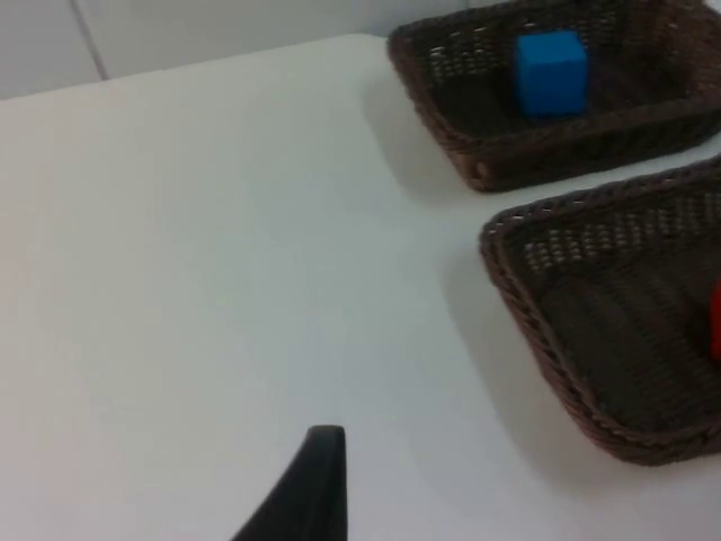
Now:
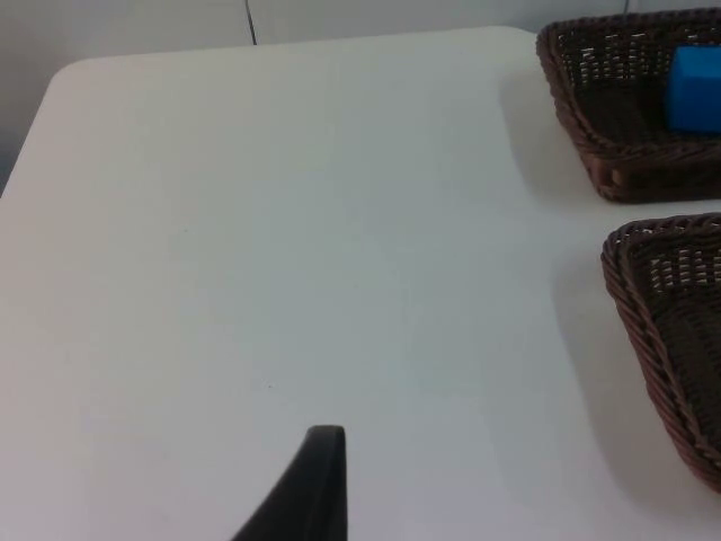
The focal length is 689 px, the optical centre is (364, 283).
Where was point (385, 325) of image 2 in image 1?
[281, 350]
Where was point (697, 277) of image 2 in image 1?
[571, 254]
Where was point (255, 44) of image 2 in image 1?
[103, 79]
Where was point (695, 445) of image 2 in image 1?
[592, 417]
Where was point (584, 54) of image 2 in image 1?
[433, 54]
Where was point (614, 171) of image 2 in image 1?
[479, 164]
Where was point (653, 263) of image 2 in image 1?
[528, 247]
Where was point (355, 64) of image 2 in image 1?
[211, 89]
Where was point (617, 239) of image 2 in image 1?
[491, 230]
